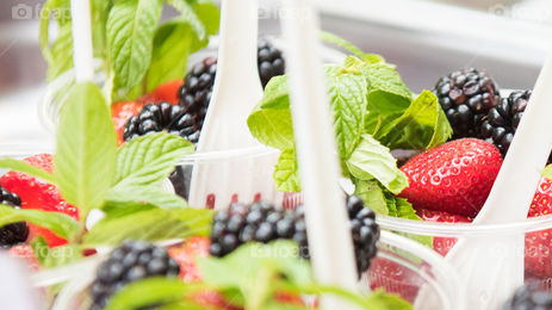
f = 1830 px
The estimated distance from the clear plastic cup at pixel 546,267 to the mint leaf at pixel 85,149 is 12 centimeters.
The z-distance from the camera to the mint leaf at pixel 85,149 is 42 centimeters.
